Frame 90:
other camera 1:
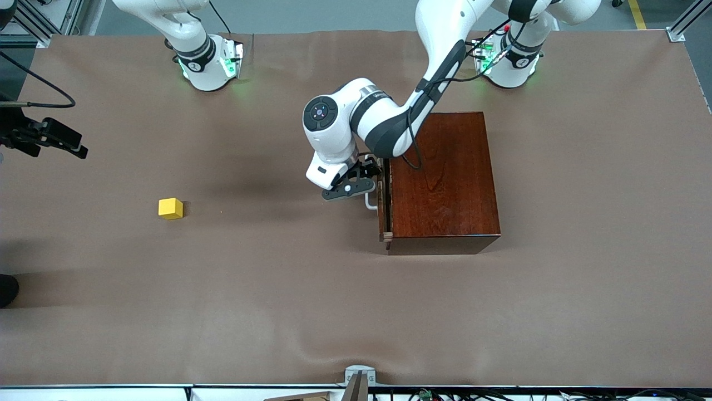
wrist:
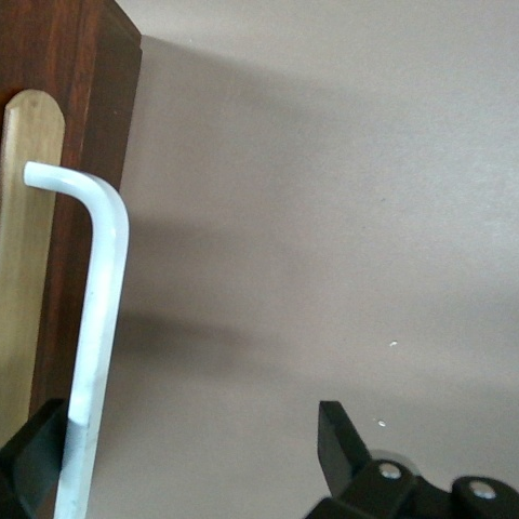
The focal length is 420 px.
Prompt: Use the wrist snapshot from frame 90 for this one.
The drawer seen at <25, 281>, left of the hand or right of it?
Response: left

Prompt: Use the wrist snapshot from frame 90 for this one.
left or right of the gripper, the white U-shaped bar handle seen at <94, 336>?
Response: left

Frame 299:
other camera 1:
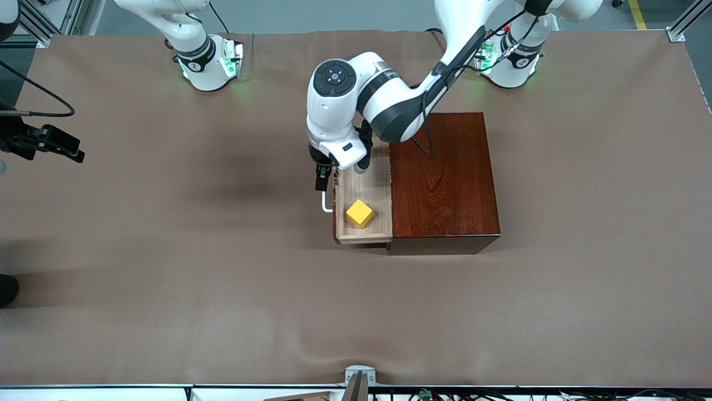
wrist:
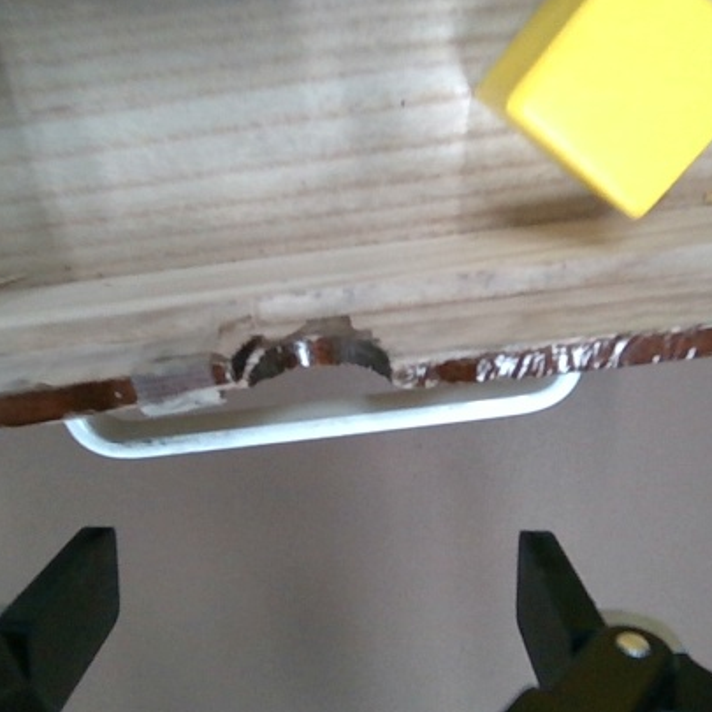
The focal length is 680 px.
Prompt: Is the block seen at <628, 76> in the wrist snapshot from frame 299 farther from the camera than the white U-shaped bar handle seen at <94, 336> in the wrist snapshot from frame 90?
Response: yes

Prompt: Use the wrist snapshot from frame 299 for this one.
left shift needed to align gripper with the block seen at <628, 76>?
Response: no

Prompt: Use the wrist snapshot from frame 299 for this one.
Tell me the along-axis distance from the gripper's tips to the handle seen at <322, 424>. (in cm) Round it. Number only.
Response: 6

